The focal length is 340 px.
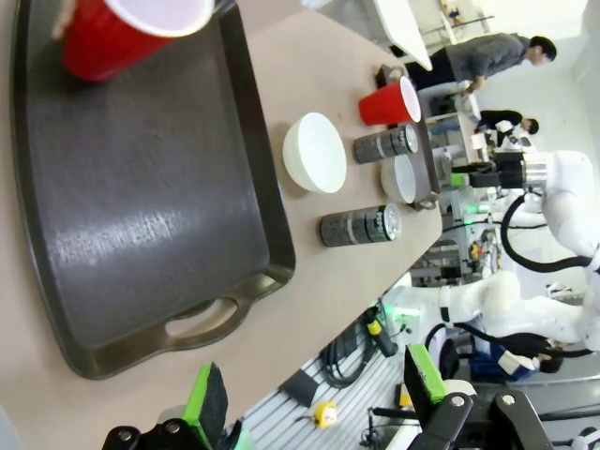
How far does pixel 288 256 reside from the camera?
412mm

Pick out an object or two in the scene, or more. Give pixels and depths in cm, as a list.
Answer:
- red cup [122, 34]: 16.9 cm
- cream bowl [315, 151]: 43.8 cm

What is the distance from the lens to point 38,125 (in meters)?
0.21

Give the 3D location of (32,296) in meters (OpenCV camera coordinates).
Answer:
(-0.202, 0.050, 0.197)

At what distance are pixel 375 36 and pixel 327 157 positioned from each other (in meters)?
0.87

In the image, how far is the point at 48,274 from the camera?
206 mm

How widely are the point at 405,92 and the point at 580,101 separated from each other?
4781mm

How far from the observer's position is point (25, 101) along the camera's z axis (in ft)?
0.64

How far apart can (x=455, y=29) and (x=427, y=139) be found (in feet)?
11.32

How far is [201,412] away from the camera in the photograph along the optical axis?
0.302 ft

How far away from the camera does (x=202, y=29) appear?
0.36 metres

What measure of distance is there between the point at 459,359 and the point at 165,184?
2960 millimetres

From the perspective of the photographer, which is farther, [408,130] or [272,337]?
[408,130]

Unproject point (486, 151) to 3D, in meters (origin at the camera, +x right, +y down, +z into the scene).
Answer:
(1.544, -0.653, 2.478)

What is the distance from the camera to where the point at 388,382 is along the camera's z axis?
0.99m

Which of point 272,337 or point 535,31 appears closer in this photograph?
point 272,337

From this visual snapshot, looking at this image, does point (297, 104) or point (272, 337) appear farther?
point (297, 104)

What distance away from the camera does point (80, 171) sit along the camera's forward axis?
238 mm
